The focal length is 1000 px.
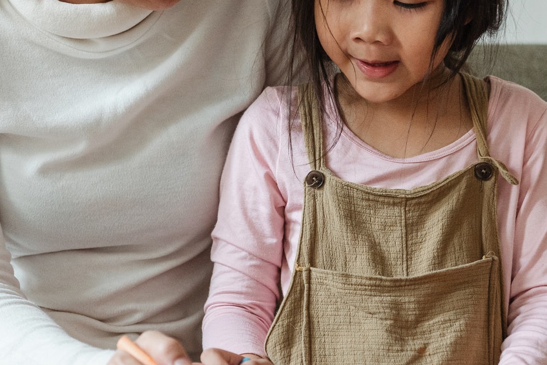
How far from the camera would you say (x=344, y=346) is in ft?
3.38

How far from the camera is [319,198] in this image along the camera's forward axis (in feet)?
3.49

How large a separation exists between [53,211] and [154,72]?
193 mm

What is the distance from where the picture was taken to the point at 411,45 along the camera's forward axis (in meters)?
1.00

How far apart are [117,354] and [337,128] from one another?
0.39m

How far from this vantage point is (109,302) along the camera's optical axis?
3.76ft

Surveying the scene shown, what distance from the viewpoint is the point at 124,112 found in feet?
3.65

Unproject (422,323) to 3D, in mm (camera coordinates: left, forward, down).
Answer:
(-151, 1033, 142)

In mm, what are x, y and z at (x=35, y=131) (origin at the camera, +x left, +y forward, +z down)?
(262, 1100, -56)

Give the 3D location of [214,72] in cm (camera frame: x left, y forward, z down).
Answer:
(7, 117, -13)

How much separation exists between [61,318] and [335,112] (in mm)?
381

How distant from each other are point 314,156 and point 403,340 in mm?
213

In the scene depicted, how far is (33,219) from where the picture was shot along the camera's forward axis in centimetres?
113

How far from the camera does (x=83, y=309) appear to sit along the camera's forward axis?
44.9 inches

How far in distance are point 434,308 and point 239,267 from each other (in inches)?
8.3

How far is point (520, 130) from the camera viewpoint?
42.8 inches

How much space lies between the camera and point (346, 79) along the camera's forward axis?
117 cm

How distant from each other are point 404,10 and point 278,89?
209 millimetres
